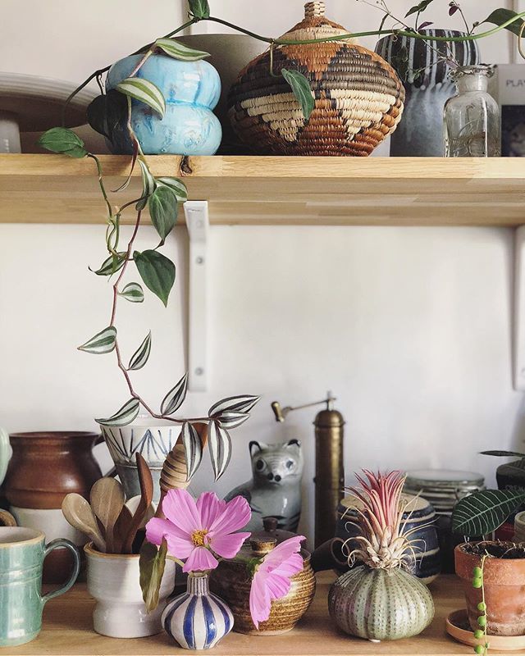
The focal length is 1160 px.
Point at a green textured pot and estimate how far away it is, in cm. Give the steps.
Location: (381, 603)
Endpoints: (328, 599), (433, 609)
Size in pixels = √((433 − 328)² + (609 − 599)²) = 105 px
Real size ≈ 9.1 cm
Depth = focal length × real size ÷ size in pixels = 1160 × 9.1 ÷ 105 = 100.5 cm
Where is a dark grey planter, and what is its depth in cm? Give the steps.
Location: (423, 87)
Endpoints: (415, 156), (431, 29)
Size in pixels = √((431 − 415)² + (156 − 29)²) = 128 px
Real size ≈ 12.4 cm
Depth = focal length × real size ÷ size in pixels = 1160 × 12.4 ÷ 128 = 112.4 cm
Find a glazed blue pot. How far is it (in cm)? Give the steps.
Location: (180, 107)
Endpoints: (106, 80), (221, 130)
Size in pixels = √((221 − 106)² + (130 − 80)²) = 125 px
Real size ≈ 11.0 cm
Depth = focal length × real size ÷ size in pixels = 1160 × 11.0 ÷ 125 = 102.1 cm
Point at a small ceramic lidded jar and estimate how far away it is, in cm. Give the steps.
Location: (242, 582)
Endpoints: (223, 560), (299, 619)
Size in pixels = √((299 − 223)² + (619 − 560)²) = 96 px
Real size ≈ 8.4 cm
Depth = focal length × real size ÷ size in pixels = 1160 × 8.4 ÷ 96 = 101.5 cm
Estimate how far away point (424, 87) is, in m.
1.125
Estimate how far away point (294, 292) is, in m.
1.296
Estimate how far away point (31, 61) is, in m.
1.266
